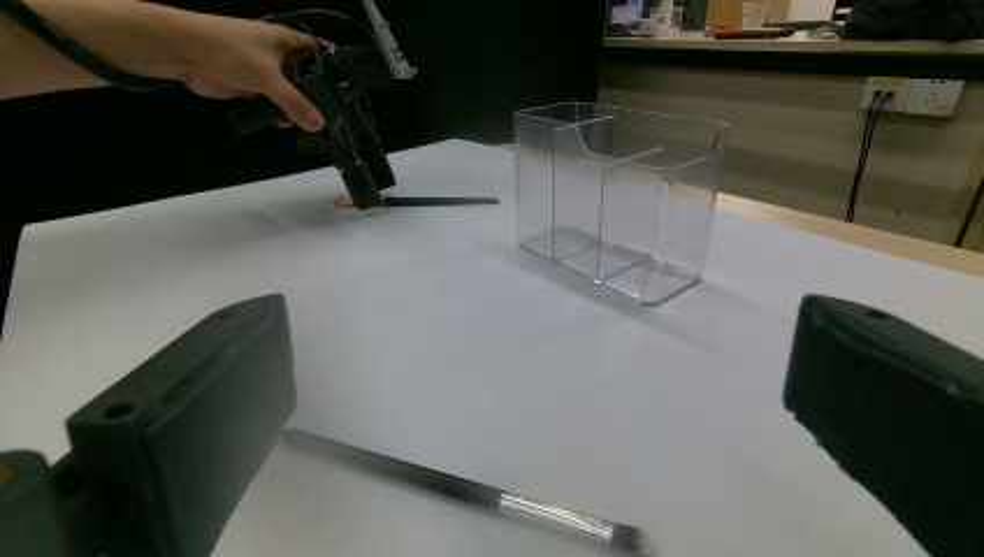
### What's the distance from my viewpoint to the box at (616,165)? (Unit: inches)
11 inches

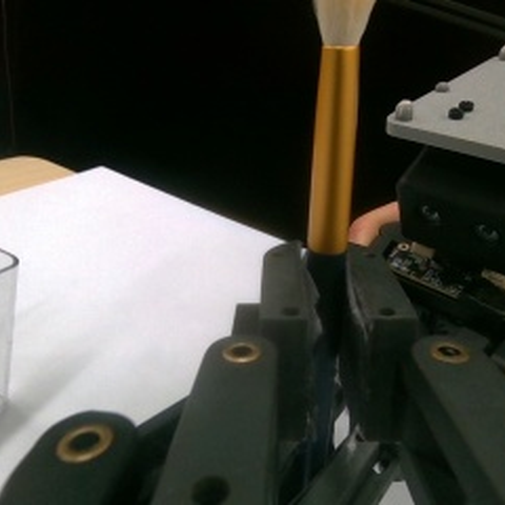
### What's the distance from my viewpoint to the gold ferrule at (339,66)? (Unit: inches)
3 inches

